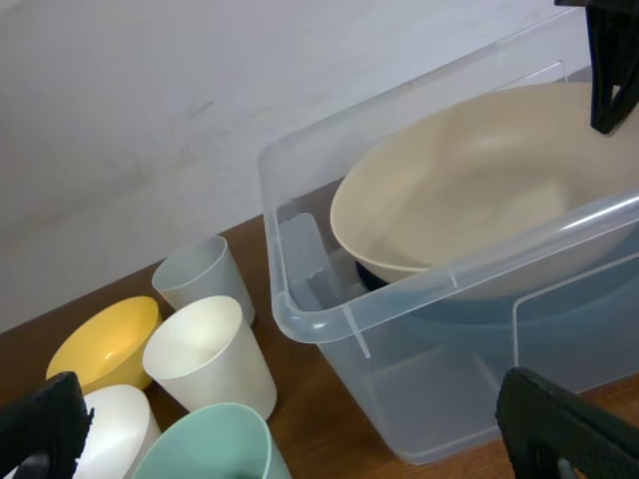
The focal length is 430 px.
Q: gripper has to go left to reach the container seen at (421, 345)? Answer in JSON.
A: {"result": false}
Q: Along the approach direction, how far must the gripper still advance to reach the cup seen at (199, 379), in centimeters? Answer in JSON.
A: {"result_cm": 12.8}
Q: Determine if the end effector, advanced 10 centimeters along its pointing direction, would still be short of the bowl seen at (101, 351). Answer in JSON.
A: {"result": true}
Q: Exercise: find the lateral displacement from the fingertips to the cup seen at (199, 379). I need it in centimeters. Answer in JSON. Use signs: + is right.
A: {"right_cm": -6.0}
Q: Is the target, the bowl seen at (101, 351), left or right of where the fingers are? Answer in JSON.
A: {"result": "left"}
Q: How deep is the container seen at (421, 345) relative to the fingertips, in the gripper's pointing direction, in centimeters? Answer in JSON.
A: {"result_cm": 7.8}
